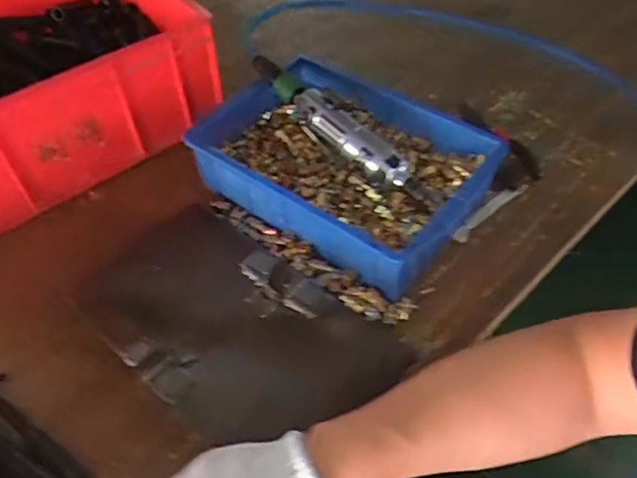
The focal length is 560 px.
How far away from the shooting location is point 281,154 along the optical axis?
67.1 cm

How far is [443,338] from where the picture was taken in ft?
1.770

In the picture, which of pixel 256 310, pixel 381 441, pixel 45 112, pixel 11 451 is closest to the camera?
pixel 381 441

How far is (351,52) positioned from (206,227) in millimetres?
545

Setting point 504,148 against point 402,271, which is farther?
point 504,148

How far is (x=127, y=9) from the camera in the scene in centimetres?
81.1

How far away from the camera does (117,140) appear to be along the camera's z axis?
26.58 inches

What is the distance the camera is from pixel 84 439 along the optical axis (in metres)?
0.481

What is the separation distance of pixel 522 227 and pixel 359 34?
1.528 feet

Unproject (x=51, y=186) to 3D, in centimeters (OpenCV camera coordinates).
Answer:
(-30.6, -6.0, 64.7)

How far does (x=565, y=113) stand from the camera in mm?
815

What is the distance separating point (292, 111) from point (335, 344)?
0.285 meters

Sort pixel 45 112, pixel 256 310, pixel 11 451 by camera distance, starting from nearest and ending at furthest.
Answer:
1. pixel 11 451
2. pixel 256 310
3. pixel 45 112

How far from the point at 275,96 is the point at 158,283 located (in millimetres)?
258

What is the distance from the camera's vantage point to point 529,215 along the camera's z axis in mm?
640

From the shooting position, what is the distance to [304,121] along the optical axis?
2.071 feet

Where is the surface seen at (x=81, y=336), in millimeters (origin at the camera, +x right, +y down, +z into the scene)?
(-225, 92, 533)

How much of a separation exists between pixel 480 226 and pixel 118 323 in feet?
1.265

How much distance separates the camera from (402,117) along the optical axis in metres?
0.654

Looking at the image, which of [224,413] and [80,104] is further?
[80,104]

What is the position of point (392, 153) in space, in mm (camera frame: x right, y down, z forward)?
(76, -88, 581)

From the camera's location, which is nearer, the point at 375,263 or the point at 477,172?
the point at 375,263

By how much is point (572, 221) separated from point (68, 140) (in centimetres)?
57.5
